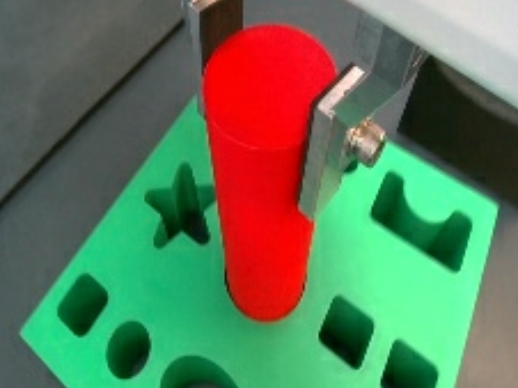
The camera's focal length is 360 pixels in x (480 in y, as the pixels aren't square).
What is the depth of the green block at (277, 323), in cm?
21.8
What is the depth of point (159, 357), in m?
0.211
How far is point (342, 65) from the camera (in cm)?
37.5
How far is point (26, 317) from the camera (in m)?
0.276
